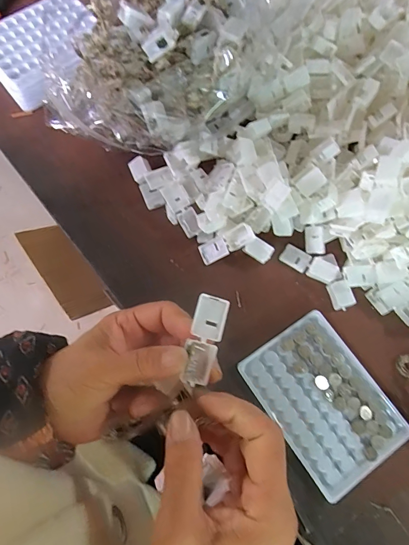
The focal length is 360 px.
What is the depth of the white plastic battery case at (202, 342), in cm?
23.2
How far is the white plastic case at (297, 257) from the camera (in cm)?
36.0
